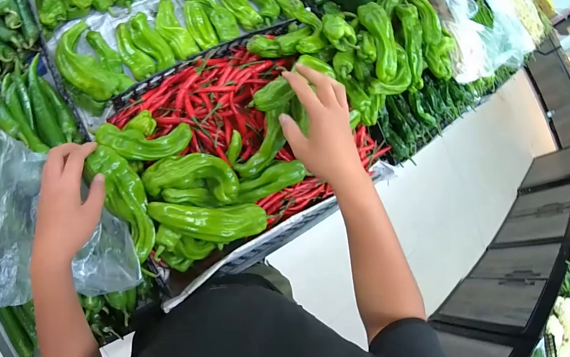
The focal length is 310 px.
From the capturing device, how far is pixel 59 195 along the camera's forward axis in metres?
0.280

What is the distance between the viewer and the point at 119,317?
1.499 ft

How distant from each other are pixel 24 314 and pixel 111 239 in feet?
0.663

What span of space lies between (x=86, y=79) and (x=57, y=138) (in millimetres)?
107

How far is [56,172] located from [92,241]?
0.129 m

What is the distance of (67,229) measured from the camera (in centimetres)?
27.4

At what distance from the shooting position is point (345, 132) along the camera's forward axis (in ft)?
1.289

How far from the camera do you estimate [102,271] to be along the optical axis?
1.184 ft

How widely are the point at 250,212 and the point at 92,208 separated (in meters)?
0.238

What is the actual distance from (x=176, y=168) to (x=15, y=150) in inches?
8.92

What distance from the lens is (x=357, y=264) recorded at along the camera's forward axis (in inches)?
15.51

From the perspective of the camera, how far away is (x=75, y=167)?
0.974 feet

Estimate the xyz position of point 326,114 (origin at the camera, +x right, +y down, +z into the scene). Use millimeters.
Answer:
(54, -80, 386)

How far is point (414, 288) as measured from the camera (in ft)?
1.207

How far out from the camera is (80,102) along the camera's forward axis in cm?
44.2

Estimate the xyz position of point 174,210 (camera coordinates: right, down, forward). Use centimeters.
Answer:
(-14.8, 4.2, 39.9)

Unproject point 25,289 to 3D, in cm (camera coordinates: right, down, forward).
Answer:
(-32.9, 14.3, 28.1)

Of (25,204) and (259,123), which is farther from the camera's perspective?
(259,123)

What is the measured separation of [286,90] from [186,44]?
0.745 feet
